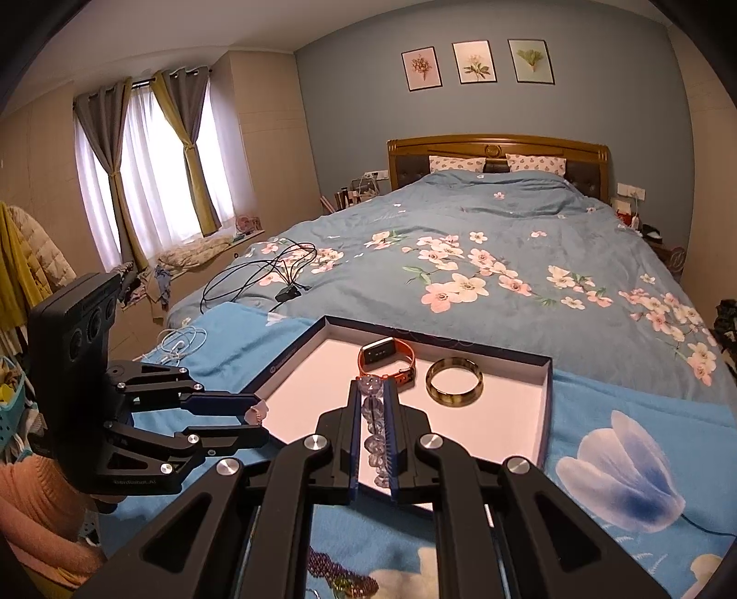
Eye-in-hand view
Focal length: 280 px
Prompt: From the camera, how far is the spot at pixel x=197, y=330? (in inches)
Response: 18.9 inches from the camera.

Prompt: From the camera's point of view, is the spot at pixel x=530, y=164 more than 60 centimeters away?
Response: yes

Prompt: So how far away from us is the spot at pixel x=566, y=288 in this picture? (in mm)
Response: Somewhere near 590 millimeters.

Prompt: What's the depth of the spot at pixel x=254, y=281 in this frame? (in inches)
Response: Roughly 34.3 inches.

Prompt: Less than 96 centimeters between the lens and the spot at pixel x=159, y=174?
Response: no

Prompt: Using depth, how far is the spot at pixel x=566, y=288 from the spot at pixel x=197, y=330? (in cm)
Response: Roughly 84.7 centimeters in a straight line.

